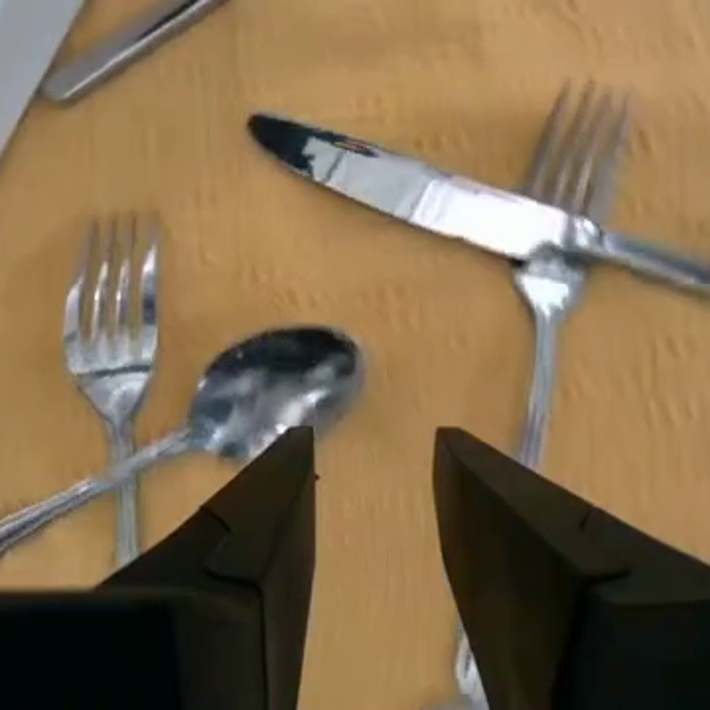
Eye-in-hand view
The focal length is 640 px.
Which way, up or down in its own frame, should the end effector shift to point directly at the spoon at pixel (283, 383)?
down

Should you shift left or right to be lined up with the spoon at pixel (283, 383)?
left

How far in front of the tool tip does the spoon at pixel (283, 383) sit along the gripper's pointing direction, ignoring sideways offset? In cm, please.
8.4 centimetres

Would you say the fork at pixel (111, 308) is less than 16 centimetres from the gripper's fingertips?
yes

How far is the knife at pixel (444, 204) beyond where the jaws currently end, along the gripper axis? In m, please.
0.120 metres

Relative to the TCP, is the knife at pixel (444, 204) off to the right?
yes

